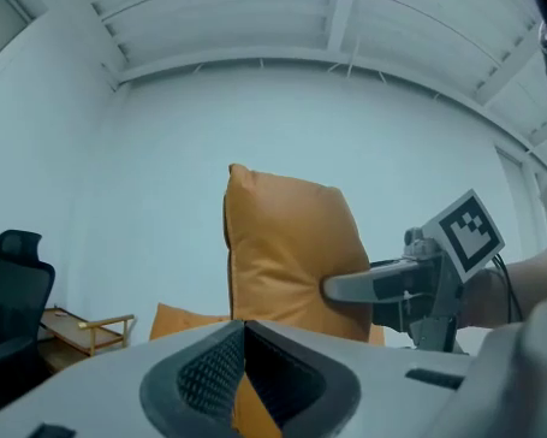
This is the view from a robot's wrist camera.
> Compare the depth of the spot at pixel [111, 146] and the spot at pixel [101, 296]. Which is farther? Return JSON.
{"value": "spot at pixel [111, 146]"}
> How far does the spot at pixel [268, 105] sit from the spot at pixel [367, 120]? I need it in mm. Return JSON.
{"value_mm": 707}
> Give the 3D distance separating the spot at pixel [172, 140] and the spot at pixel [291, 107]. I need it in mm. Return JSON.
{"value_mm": 843}
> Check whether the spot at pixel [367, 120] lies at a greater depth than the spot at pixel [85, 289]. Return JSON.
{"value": true}
